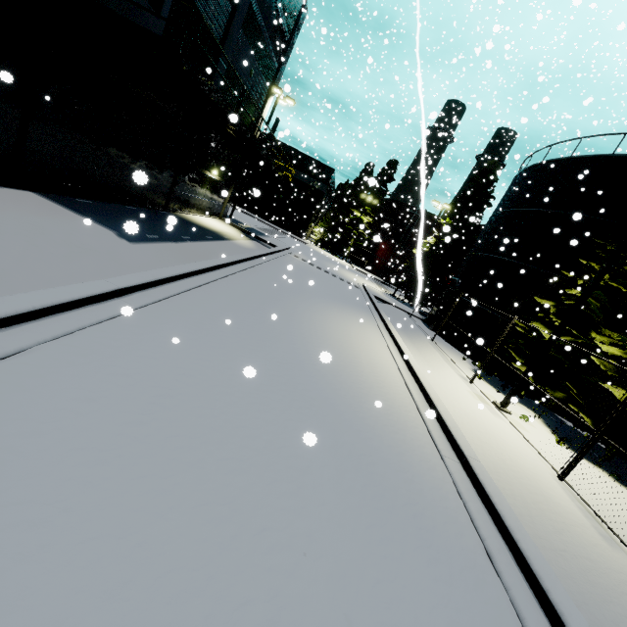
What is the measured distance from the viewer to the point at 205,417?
163 inches

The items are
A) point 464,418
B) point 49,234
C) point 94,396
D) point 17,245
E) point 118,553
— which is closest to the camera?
point 118,553

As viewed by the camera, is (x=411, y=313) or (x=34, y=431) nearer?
(x=34, y=431)

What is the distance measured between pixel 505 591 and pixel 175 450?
4.31 metres

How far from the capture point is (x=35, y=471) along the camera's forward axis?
104 inches

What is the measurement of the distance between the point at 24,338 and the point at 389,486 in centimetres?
523

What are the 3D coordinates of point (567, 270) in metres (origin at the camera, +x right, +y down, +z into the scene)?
(12.79, -2.14, 15.77)

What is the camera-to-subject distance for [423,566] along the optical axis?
11.8 ft

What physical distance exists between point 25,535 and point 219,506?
1.47 m

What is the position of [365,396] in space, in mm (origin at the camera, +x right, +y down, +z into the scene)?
(1196, 1889, 7152)

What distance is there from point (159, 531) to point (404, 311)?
23.7 m

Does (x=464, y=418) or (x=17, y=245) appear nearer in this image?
(x=17, y=245)

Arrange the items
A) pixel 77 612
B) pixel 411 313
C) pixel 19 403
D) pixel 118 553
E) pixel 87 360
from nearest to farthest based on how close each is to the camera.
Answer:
pixel 77 612 → pixel 118 553 → pixel 19 403 → pixel 87 360 → pixel 411 313

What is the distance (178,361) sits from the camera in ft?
16.4

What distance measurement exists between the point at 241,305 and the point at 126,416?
215 inches

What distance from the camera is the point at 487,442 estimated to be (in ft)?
26.7

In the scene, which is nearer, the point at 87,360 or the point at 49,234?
the point at 87,360

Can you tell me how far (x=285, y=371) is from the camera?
6410 mm

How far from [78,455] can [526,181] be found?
81.9 ft

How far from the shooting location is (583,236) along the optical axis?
1557 cm

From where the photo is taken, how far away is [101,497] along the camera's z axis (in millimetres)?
2697

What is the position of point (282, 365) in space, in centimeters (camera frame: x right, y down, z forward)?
(-65, 110, 659)

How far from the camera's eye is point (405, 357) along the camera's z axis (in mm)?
9961
